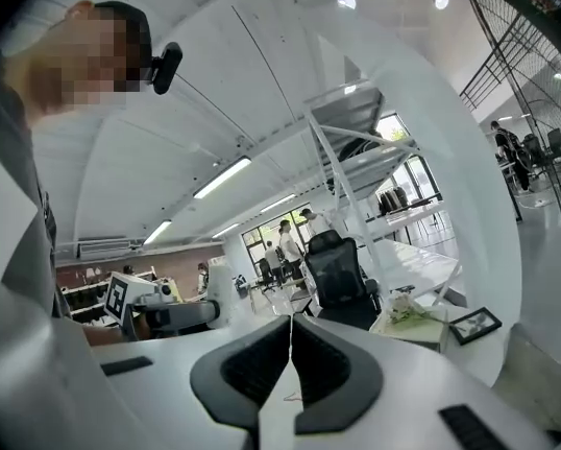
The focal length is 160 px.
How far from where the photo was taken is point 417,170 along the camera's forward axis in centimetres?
447.4

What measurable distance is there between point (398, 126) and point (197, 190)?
6046mm

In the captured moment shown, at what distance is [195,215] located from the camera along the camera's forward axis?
162.00 inches

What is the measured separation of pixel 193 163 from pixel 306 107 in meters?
2.214

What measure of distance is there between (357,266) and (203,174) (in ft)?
9.516

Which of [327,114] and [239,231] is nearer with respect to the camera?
[327,114]

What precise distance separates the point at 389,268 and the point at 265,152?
7.978 feet

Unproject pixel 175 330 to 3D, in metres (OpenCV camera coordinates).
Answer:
(-0.132, 0.126, 0.152)

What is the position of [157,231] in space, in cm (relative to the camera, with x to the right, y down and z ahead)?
(-280.4, 10.0, 315.9)

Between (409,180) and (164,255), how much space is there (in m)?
8.618

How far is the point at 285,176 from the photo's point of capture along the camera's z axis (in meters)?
4.116

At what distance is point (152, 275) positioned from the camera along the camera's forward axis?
3577 millimetres

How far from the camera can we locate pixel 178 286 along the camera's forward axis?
4197 millimetres

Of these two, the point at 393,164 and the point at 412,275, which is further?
the point at 393,164

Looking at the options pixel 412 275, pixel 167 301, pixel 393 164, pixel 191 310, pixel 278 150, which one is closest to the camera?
pixel 191 310

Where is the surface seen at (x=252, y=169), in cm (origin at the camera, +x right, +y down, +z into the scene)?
(-59.3, -117.5, 327.9)

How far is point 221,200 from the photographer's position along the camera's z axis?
4003 mm

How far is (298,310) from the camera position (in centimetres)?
110.8

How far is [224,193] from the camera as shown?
3.758 metres

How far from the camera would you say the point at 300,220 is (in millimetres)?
4601

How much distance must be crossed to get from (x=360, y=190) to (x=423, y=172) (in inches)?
208.96

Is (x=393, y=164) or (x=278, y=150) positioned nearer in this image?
(x=393, y=164)

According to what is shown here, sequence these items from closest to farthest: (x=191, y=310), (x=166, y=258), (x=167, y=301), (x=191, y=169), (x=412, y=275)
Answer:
(x=191, y=310)
(x=167, y=301)
(x=412, y=275)
(x=191, y=169)
(x=166, y=258)
